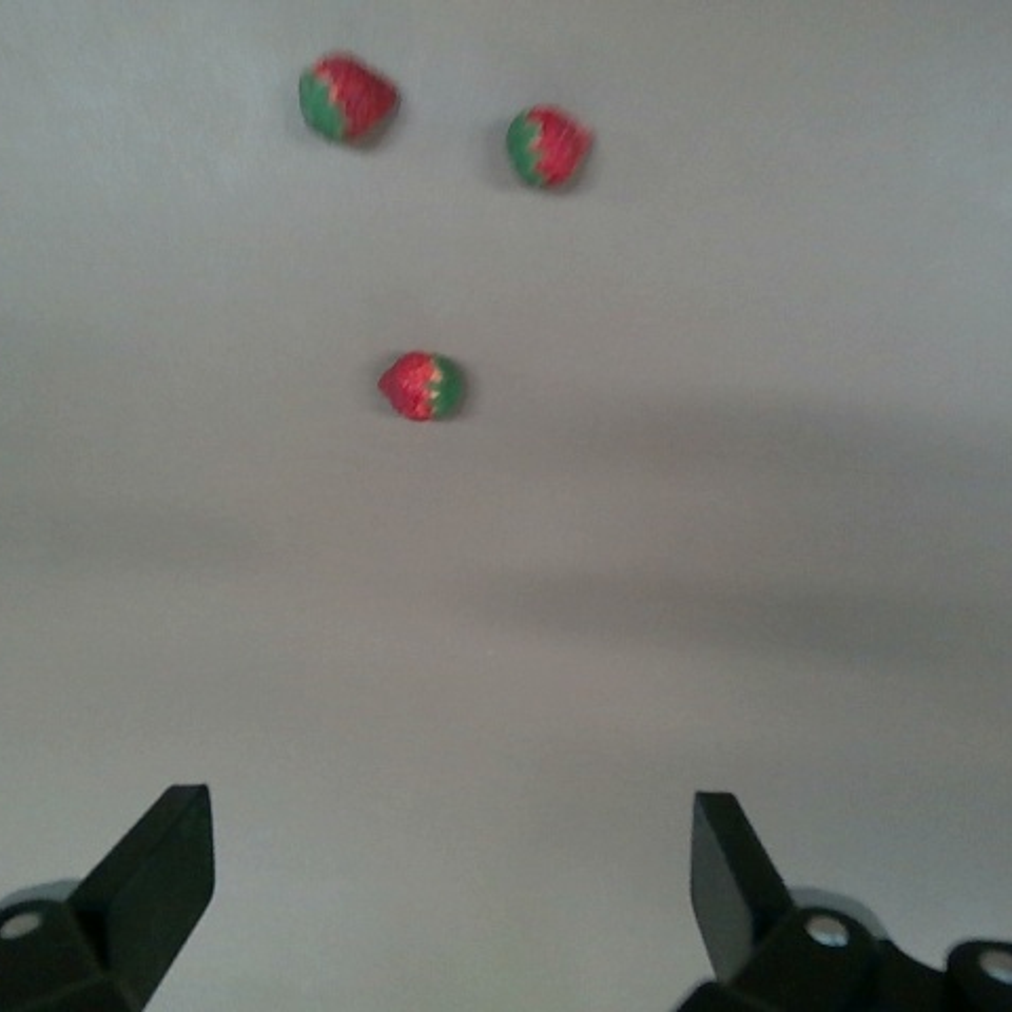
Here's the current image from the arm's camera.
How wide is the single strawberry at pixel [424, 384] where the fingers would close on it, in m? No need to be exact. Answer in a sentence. A gripper closing on the single strawberry at pixel [424, 384] needs an opening of about 0.04 m.
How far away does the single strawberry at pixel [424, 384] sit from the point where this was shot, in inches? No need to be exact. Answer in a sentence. The estimated depth of the single strawberry at pixel [424, 384] from the camera is 14 in.
